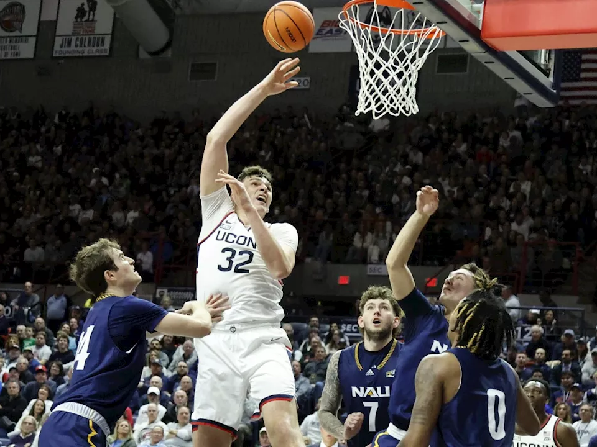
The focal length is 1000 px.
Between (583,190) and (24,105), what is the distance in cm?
1695

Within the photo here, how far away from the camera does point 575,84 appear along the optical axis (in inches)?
837

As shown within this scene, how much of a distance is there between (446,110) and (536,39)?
16.7 meters

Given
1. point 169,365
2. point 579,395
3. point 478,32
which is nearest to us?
point 478,32

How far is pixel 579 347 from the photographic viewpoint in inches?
534

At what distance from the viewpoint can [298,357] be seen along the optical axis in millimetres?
14729

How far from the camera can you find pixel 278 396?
557 cm

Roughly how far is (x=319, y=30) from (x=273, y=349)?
66.0 ft

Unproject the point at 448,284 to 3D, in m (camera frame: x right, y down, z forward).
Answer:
(0.85, 0.35, 5.69)

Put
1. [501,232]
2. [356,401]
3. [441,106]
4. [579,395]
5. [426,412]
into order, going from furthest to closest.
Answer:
1. [441,106]
2. [501,232]
3. [579,395]
4. [356,401]
5. [426,412]

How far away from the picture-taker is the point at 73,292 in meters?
22.9

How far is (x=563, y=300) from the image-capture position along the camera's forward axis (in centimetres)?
1809

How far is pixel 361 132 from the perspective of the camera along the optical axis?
23322 millimetres

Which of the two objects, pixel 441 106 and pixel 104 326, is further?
pixel 441 106

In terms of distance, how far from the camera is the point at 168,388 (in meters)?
14.4

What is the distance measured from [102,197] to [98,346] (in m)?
19.4

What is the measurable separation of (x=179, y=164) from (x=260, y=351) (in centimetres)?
1879

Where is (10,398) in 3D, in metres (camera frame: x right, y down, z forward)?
(-4.35, 2.66, 15.23)

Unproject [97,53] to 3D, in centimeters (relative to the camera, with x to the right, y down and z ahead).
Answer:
(-554, -470, 2776)

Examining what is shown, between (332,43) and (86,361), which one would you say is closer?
(86,361)

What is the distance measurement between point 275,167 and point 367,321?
54.3 ft

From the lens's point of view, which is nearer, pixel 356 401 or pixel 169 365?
pixel 356 401

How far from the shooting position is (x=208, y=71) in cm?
2709
